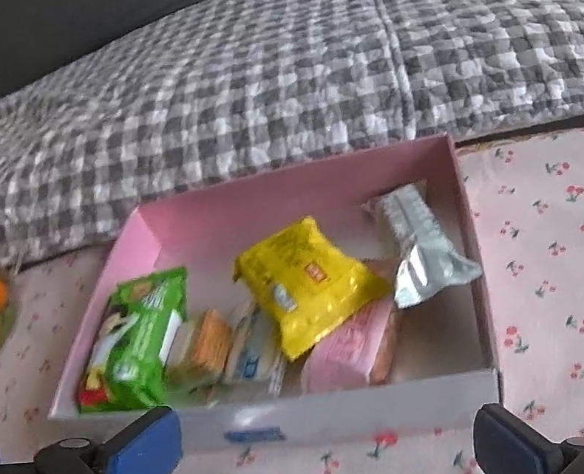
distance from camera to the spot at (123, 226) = 45.7cm
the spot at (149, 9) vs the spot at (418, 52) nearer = The spot at (418, 52)
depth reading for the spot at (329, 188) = 39.7cm
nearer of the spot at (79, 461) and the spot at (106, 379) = The spot at (79, 461)
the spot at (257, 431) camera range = 26.3cm
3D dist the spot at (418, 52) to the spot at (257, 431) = 32.0cm
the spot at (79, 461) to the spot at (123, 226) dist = 39.4cm
